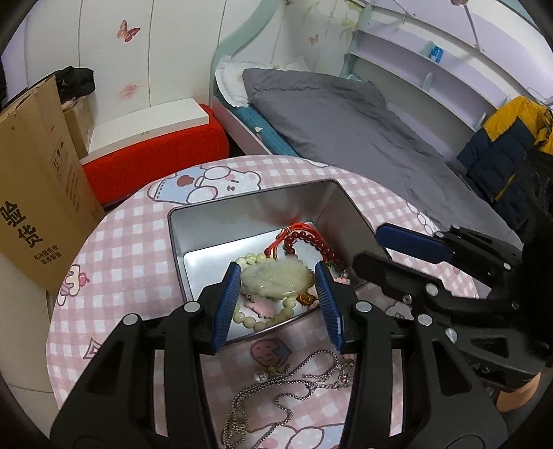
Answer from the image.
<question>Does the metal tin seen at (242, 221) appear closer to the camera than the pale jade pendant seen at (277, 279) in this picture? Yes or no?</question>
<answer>No.</answer>
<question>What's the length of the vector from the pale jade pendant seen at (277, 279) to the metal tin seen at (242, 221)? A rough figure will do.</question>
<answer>7 cm.</answer>
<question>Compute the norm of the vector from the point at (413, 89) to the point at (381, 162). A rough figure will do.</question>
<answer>98 cm.</answer>
